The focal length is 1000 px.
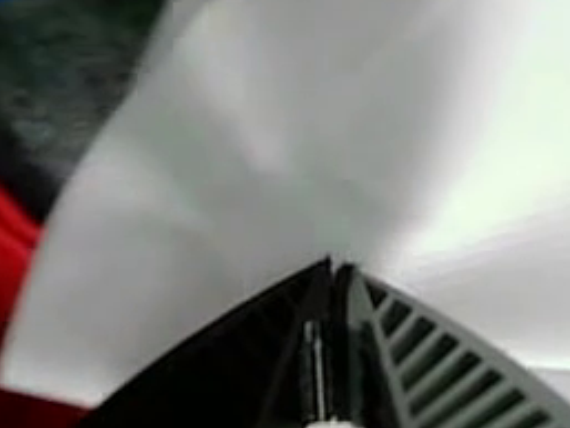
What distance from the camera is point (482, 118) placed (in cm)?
13.2

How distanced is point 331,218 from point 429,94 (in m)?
0.023

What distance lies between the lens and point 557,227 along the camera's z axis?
140 mm

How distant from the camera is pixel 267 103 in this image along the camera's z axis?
13.4 cm

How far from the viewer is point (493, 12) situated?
0.409ft

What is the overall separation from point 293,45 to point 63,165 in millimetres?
36

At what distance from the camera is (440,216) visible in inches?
5.47

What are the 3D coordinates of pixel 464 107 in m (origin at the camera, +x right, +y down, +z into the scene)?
(0.024, -0.014, 0.131)

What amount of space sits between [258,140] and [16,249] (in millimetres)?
36

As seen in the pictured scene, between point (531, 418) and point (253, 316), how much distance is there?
0.038 m

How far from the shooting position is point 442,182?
13.6 cm

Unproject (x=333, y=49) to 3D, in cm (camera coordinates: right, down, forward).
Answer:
(0.6, -2.1, 12.9)

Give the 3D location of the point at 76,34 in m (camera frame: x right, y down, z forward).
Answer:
(-0.026, -0.022, 0.127)

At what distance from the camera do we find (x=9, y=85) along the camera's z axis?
0.434ft

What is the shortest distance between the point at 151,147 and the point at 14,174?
19 mm

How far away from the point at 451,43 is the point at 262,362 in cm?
4.7

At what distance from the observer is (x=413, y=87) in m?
0.131

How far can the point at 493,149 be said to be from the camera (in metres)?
0.134
